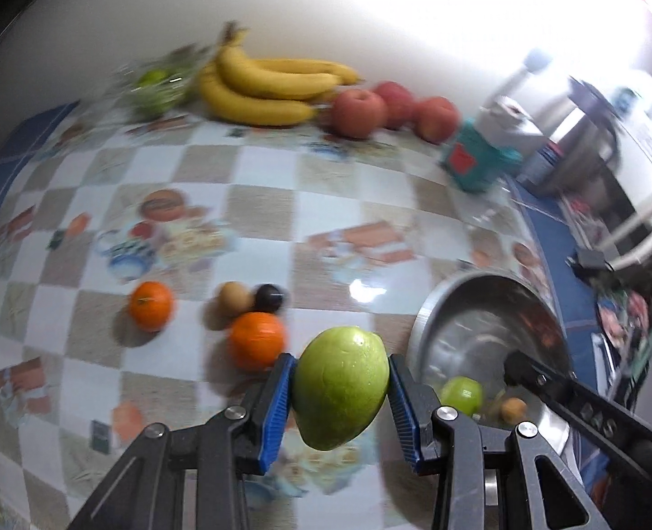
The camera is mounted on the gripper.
Is the surface at (213, 364) located more distant from the camera compared to the surface at (239, 67)?
Answer: no
How much distance lies between the surface at (519, 166) and the surface at (239, 67), point to point? Roughly is fine.
Answer: 0.51 m
How far does the surface at (519, 166) lie from the point of view of this shot? Roughly is fine.
Answer: 0.42 m
